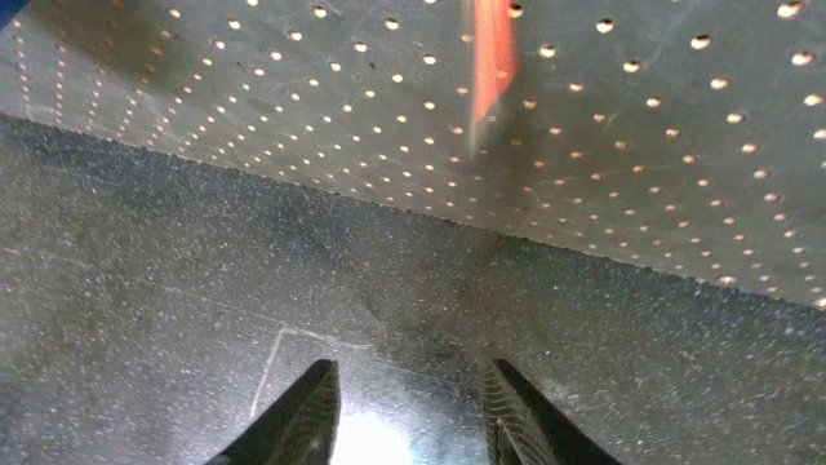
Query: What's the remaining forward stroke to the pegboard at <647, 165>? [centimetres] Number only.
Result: 9.4
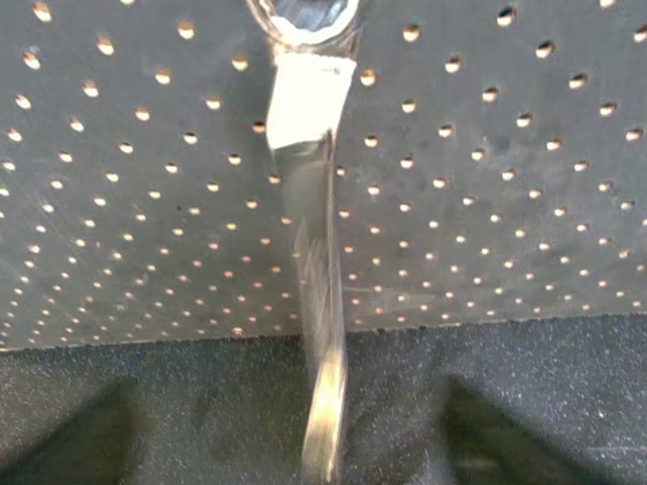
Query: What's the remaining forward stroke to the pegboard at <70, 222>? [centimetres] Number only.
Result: 10.9
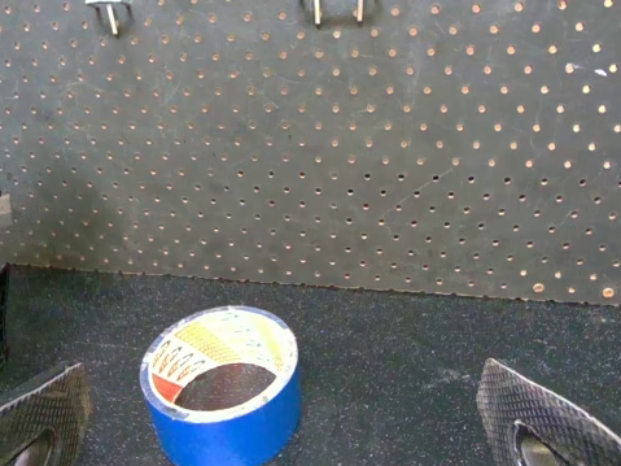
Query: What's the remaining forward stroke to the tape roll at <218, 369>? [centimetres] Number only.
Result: 14.9
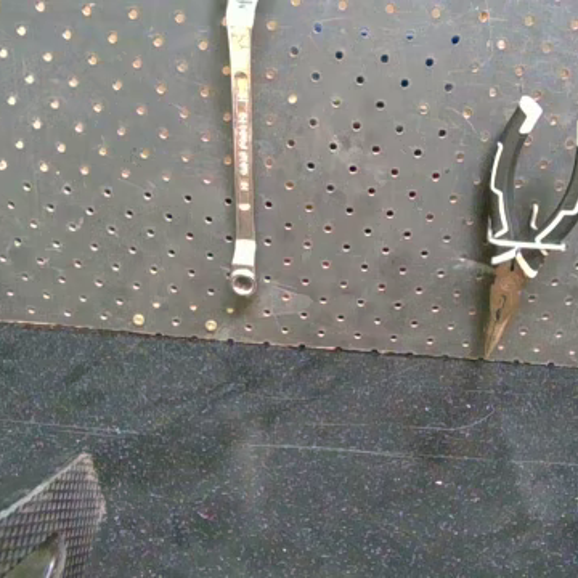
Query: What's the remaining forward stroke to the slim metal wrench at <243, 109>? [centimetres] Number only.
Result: 23.7
